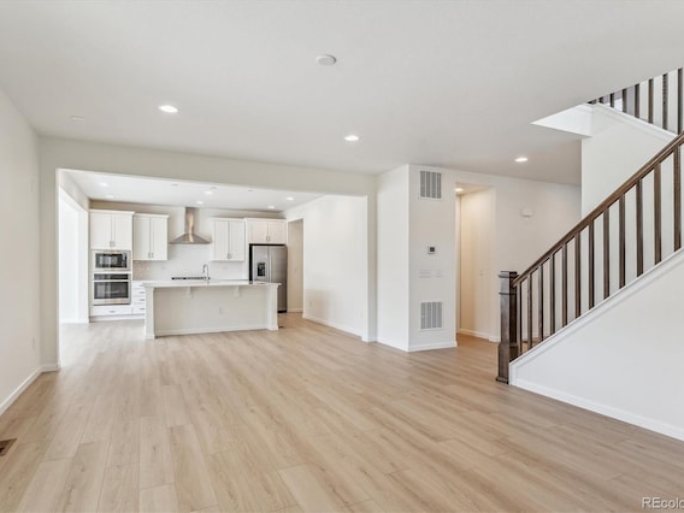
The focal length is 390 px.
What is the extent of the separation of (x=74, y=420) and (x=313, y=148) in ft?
12.2

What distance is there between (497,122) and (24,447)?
4829mm

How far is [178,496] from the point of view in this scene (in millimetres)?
2083

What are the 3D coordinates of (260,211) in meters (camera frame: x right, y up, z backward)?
(-2.25, 1.24, -10.70)

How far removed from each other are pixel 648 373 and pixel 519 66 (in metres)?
2.52

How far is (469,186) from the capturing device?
21.4 feet

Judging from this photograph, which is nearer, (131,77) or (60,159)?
(131,77)

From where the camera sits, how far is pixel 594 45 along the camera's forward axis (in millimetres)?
2593

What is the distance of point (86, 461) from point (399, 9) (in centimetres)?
335

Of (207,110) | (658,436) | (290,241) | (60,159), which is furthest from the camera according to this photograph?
(290,241)

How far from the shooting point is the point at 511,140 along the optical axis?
15.0 feet

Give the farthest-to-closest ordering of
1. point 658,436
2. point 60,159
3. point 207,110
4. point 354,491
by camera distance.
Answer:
point 60,159 → point 207,110 → point 658,436 → point 354,491

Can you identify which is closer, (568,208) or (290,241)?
(568,208)

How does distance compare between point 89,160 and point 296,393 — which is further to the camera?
point 89,160

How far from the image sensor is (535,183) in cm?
689

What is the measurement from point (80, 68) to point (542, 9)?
123 inches

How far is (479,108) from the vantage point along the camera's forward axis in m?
3.67

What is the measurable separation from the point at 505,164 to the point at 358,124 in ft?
9.08

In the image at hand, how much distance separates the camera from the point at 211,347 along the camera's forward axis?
5.82 metres

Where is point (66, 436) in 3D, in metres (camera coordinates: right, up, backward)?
(-2.01, -1.32, -2.81)

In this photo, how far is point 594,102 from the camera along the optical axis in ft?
14.8

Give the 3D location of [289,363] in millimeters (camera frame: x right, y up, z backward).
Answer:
(-672, -1365, -4968)

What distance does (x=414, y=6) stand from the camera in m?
2.20
